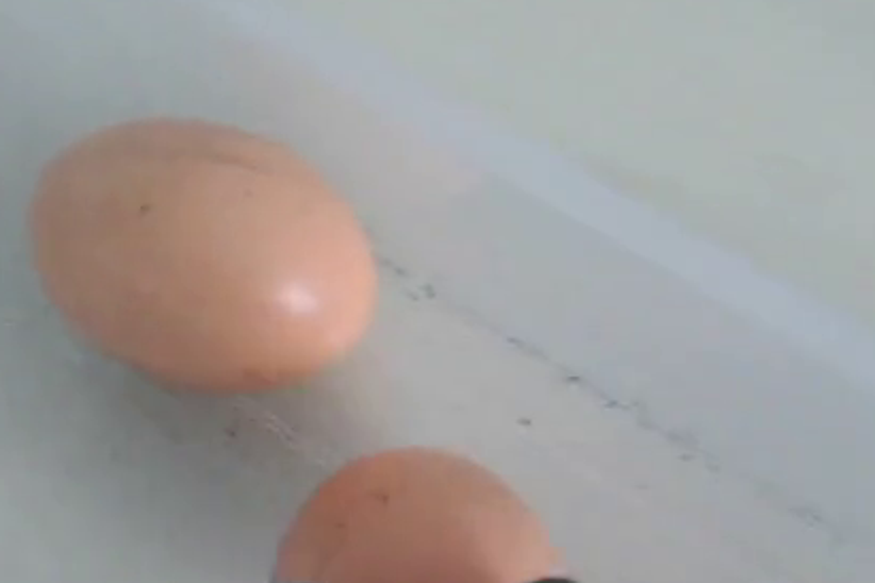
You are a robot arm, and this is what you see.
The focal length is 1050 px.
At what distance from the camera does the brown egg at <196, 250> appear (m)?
About 0.156 meters.
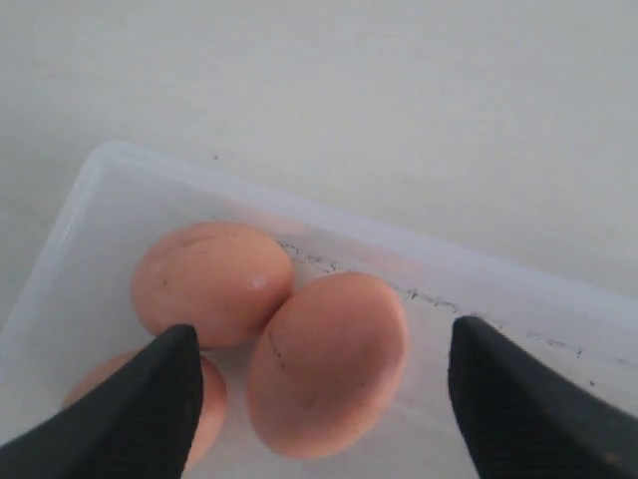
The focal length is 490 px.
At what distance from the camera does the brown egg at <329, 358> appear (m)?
About 0.135 meters.
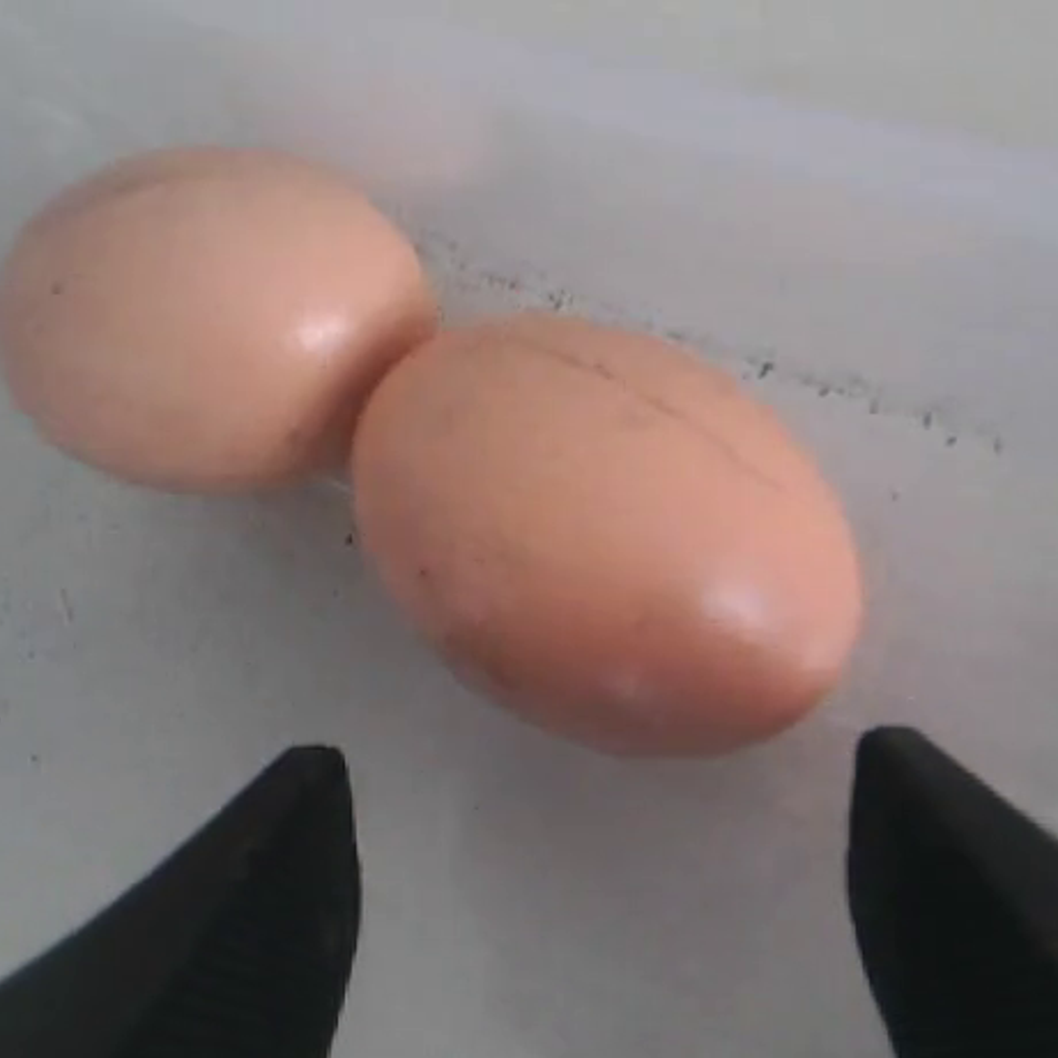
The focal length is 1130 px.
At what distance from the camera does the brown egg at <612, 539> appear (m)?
About 0.104 meters.
